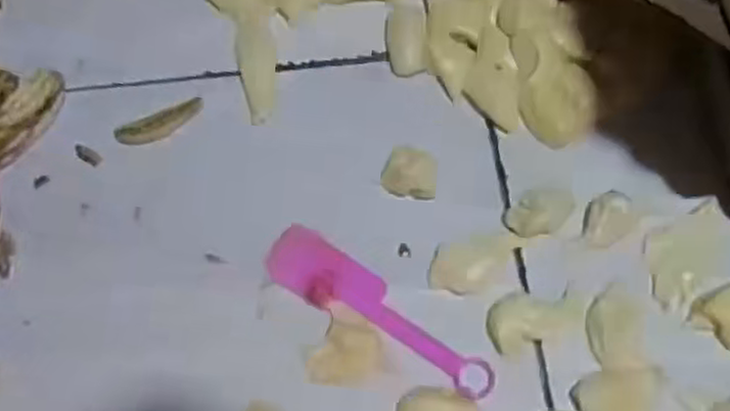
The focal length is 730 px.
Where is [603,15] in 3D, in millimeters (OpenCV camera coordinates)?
(202, -161, 622)

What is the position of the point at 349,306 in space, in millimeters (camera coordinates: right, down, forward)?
(-11, 72, 520)

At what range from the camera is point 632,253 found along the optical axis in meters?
0.54

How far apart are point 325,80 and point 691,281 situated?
32.3cm

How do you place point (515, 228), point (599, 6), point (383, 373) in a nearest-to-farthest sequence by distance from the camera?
1. point (383, 373)
2. point (515, 228)
3. point (599, 6)

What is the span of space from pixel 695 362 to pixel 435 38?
0.32 meters

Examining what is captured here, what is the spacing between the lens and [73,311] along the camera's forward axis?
52.9 centimetres

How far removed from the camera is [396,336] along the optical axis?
511 millimetres

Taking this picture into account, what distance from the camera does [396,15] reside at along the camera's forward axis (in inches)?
24.65

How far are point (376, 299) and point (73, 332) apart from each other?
219 millimetres

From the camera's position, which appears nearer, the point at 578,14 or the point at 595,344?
the point at 595,344

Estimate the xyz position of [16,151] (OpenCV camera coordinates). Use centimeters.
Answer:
(-27.0, -4.1, 57.0)

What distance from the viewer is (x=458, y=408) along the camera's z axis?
491 millimetres

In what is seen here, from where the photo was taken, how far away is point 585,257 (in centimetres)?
53.4

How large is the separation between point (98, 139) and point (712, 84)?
48.2 cm

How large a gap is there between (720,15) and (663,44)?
0.10 metres

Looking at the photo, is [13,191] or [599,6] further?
[599,6]

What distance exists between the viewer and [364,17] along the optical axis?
0.63m

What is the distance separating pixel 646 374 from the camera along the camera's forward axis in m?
0.50

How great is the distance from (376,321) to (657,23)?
1.098 ft

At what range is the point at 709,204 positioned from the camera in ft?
1.79

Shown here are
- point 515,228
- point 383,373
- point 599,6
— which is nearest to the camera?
point 383,373

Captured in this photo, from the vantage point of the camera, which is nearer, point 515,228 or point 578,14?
point 515,228
